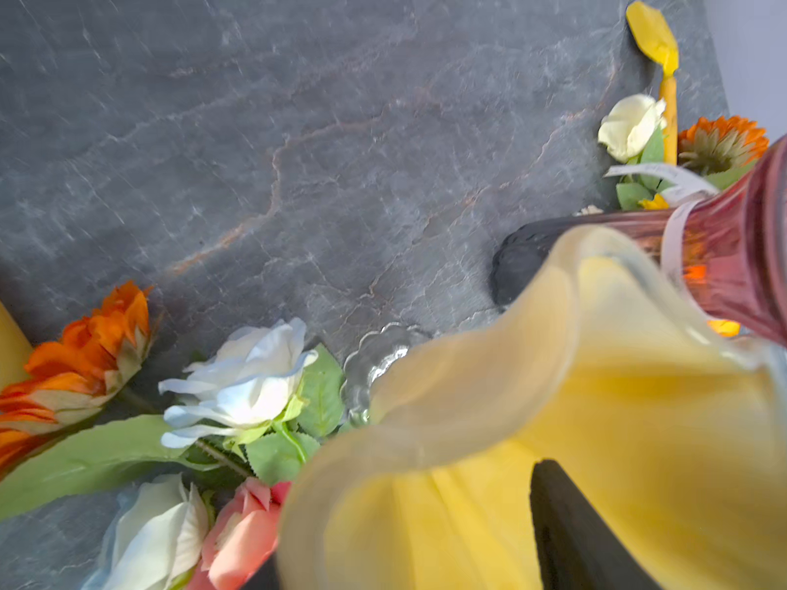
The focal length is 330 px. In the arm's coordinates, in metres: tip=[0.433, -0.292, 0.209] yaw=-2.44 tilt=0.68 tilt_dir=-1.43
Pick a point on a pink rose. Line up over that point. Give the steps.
Pink rose: pixel (240, 542)
Where the gripper would land: (351, 379)
Gap right in the picture ≈ -0.066 m
Gap up in the picture ≈ -0.072 m
Picture right, in the arm's axes = (cos(yaw), sin(yaw)) = (cos(-2.44), sin(-2.44)) = (-0.764, -0.645)
Picture up, in the arm's axes = (-sin(yaw), cos(yaw)) = (0.645, -0.764)
Move = gap right × picture right + gap up × picture up = -0.066 × (-0.764, -0.645) + (-0.072) × (0.645, -0.764) = (0.004, 0.098) m
New position = tip + move = (0.433, -0.292) + (0.004, 0.098) = (0.437, -0.194) m
Length of the move = √(0.004² + 0.098²) = 0.098 m
Lined up already (within 0.02 m)? 0.098 ≥ 0.02, so no
